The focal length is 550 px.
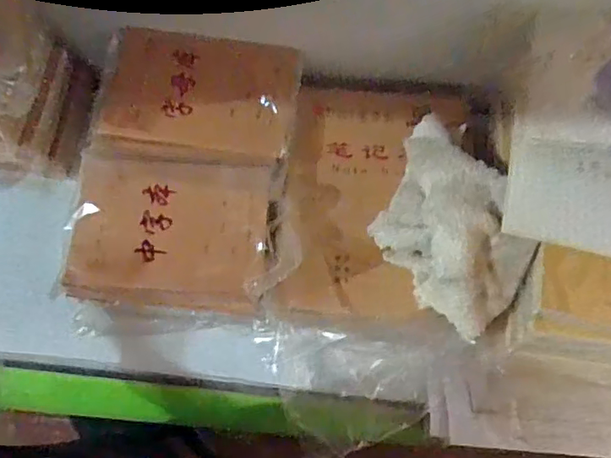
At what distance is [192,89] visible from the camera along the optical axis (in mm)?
560

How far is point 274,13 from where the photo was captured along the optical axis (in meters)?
0.582

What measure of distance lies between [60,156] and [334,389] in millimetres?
385

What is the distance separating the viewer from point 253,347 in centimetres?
51.7

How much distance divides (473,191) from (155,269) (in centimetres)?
29.4

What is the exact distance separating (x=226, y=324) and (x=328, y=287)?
103 mm

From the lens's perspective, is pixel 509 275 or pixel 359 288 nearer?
pixel 509 275

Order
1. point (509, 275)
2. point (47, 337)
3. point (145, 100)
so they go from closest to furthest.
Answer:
point (509, 275)
point (47, 337)
point (145, 100)

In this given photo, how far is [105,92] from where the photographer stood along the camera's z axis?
560 mm

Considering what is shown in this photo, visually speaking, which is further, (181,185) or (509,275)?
(181,185)

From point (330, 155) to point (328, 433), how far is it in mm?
270

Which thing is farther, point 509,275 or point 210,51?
point 210,51

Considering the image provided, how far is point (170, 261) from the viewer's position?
51.3 cm

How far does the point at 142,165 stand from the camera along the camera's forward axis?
1.774 feet

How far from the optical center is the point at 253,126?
553mm

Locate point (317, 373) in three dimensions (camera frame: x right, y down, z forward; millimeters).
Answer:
(11, 134, 511)

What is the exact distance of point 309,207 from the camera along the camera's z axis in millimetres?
542

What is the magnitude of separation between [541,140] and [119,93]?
0.405 meters

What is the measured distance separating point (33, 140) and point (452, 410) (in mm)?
490

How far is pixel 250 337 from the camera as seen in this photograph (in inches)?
20.33

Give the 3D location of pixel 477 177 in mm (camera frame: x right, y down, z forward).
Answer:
(150, -45, 489)

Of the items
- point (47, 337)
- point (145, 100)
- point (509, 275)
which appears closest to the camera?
point (509, 275)

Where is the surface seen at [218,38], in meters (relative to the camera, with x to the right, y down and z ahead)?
(-0.092, -0.200, 0.571)
